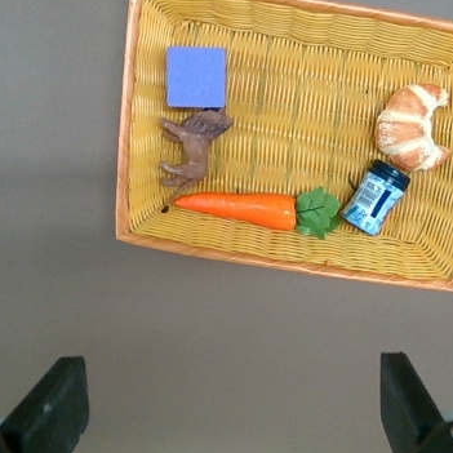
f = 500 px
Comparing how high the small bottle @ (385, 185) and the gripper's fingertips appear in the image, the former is higher.
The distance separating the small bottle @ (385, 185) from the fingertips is 41.9 cm.
